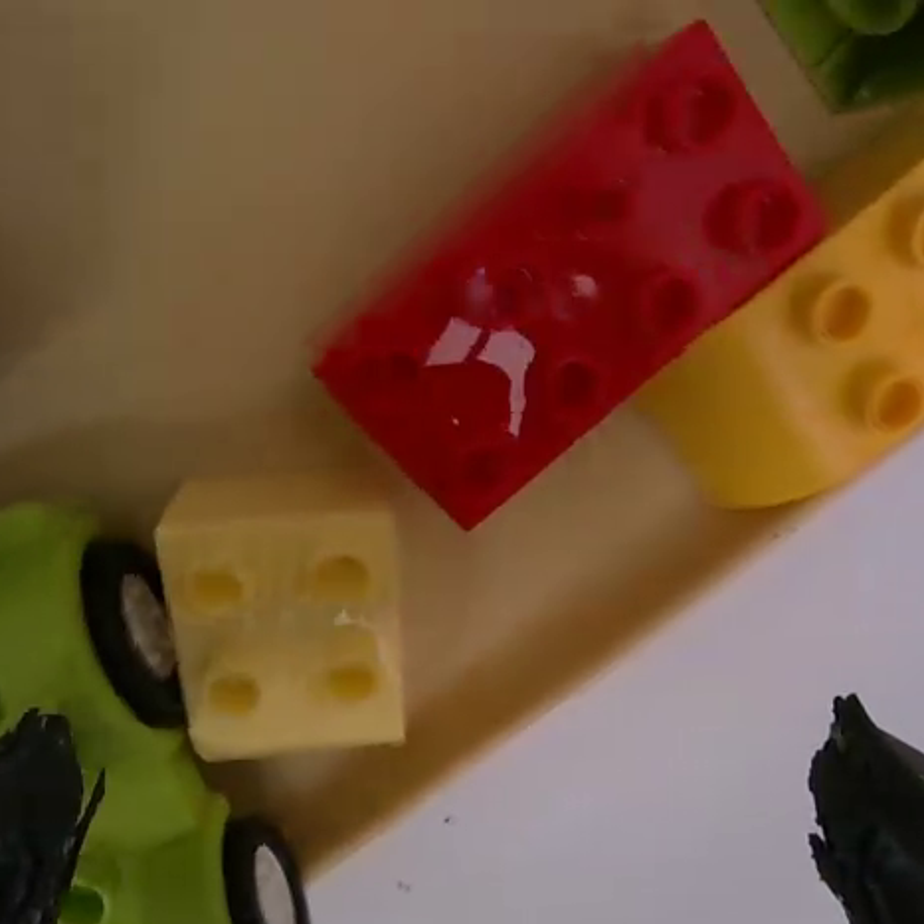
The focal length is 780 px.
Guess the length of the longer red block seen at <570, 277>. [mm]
It measures roughly 64 mm.
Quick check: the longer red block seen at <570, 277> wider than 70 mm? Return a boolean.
false
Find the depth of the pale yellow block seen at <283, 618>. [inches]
Around 4.3 in.
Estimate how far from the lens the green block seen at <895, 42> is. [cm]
The green block seen at <895, 42> sits about 10.3 cm away.
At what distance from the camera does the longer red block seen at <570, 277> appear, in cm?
Somewhere near 9.9 cm.
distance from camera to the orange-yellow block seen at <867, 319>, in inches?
Estimated at 4.1 in.
